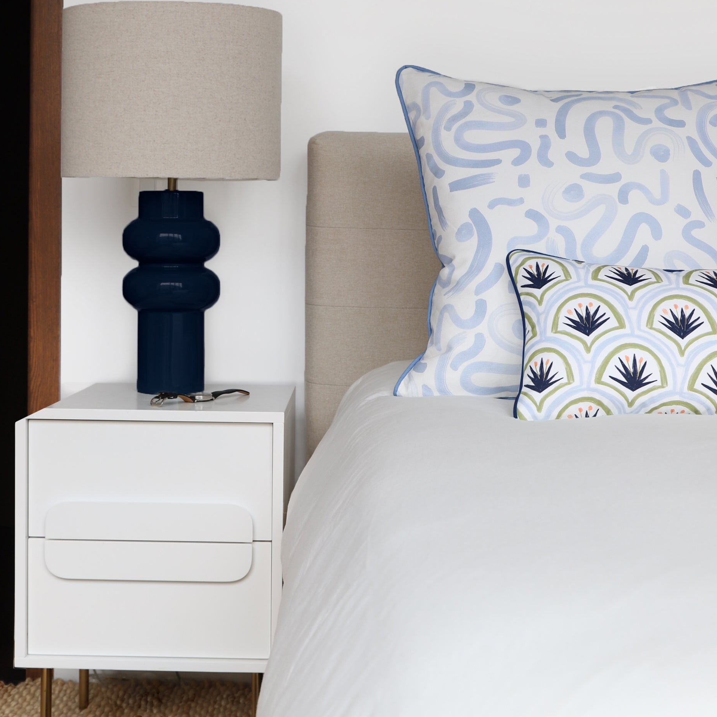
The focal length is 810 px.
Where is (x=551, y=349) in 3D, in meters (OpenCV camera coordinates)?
(0.25, -0.01, 1.04)

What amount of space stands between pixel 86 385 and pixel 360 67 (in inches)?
36.5

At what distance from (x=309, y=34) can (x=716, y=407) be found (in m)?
1.20

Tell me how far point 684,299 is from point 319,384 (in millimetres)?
815

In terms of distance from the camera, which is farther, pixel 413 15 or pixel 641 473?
pixel 413 15

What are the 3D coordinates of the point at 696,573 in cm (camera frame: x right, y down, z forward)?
(20, 13, 49)

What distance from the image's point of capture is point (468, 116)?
125 cm

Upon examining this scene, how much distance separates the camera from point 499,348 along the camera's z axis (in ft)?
3.83

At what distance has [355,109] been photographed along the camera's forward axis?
1.78m

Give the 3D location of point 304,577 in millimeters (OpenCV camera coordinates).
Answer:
(-53, 214, 790)

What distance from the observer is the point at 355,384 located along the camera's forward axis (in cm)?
148

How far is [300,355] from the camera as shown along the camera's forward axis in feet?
5.91

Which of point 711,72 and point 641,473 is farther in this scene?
point 711,72

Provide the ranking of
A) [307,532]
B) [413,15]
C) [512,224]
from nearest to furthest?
[307,532] < [512,224] < [413,15]

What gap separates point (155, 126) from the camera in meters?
1.38

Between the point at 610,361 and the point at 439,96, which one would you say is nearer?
the point at 610,361

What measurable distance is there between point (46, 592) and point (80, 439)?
0.89 ft

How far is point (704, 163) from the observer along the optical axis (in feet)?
4.00

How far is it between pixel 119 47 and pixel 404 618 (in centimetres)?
120

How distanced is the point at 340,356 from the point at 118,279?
54 centimetres

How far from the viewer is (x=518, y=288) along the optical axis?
43.9 inches

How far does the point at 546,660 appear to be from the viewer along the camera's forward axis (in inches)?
16.6

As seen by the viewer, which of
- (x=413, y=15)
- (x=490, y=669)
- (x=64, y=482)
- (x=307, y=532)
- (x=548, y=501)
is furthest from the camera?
(x=413, y=15)
